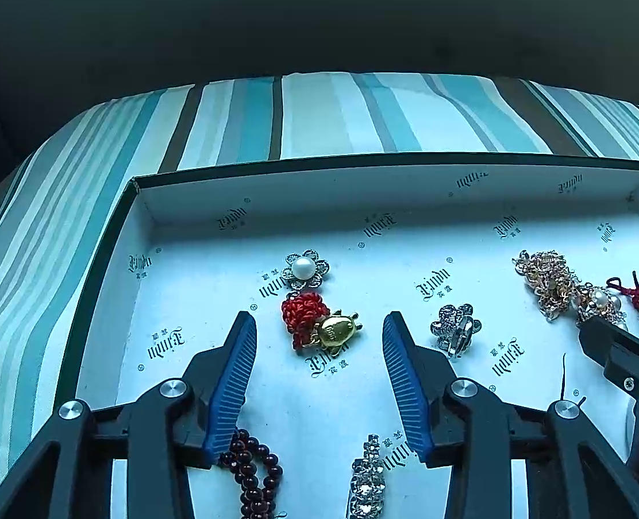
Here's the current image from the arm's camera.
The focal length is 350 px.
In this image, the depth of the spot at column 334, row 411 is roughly 12.6 cm.
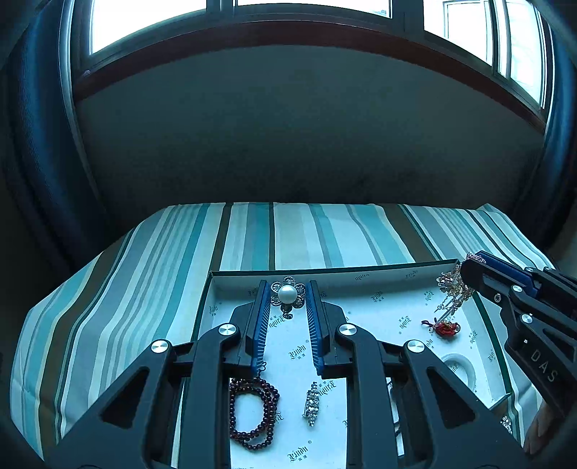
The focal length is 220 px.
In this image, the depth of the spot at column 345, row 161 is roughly 59.5 cm.
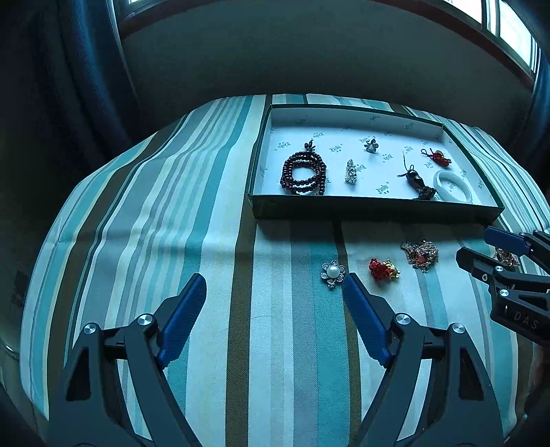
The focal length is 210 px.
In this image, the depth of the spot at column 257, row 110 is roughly 40.9 cm.
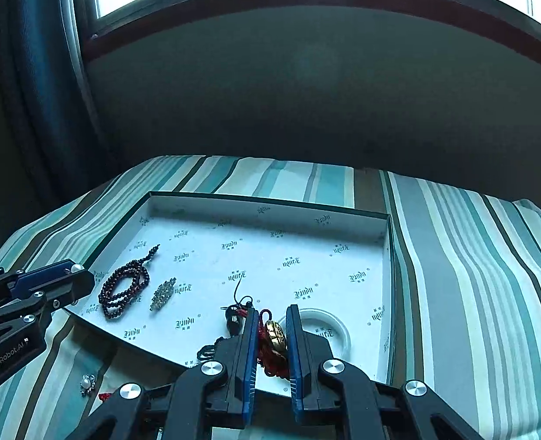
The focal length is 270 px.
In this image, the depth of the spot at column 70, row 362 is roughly 19.1 cm.
